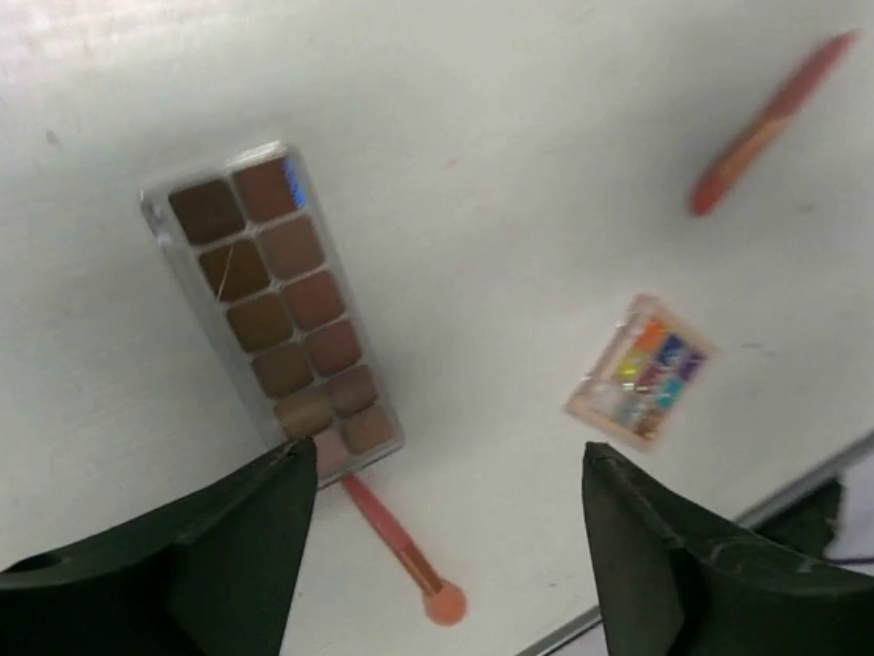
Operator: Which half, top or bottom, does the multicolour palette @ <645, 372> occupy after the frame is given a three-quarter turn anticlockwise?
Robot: Bottom.
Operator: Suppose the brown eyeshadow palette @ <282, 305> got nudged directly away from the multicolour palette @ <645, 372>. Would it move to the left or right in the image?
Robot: Left.
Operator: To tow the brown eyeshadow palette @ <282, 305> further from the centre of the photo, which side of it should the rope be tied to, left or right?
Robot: Left.
